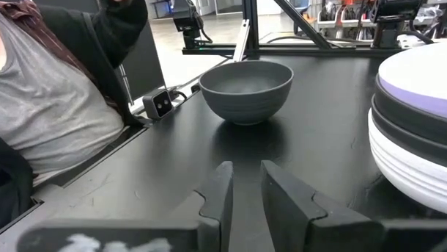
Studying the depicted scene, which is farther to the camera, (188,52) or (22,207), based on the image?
(188,52)

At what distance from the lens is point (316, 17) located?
2186mm

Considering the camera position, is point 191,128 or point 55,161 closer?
point 191,128

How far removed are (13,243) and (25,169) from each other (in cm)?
18.1

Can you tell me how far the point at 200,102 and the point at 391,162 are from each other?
35.8 centimetres

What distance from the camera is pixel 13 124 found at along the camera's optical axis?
16.17 inches

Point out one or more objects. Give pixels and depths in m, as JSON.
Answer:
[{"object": "person", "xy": [53, 106], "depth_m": 0.462}]

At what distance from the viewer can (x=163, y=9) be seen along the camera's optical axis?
4.77 metres

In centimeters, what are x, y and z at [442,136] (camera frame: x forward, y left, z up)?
(16.1, -15.0, -0.7)

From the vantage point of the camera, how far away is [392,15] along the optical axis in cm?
55.6

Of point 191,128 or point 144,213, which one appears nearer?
point 144,213

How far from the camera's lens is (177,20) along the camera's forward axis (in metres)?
0.81

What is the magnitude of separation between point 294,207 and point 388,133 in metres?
0.18

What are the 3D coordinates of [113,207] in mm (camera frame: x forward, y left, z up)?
(273, 128, -94)

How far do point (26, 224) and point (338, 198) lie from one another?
347 millimetres

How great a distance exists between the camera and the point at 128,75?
258.5 centimetres

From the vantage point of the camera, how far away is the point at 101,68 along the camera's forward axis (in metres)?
0.56

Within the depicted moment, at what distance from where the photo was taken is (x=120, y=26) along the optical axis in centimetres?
53.8
